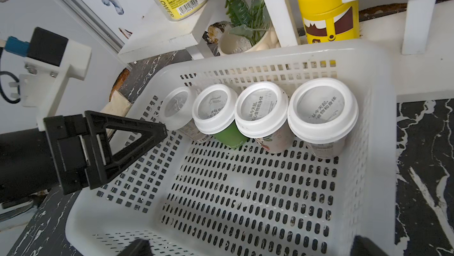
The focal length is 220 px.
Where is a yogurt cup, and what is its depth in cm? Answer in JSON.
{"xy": [323, 108], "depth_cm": 23.6}
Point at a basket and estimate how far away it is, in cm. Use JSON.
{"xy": [251, 220], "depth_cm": 27.5}
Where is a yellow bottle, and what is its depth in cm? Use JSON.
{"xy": [330, 17], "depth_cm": 27.0}
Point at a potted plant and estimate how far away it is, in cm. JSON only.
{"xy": [251, 36], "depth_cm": 33.0}
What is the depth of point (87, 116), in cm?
20.7
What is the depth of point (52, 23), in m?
0.583
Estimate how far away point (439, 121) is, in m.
0.248
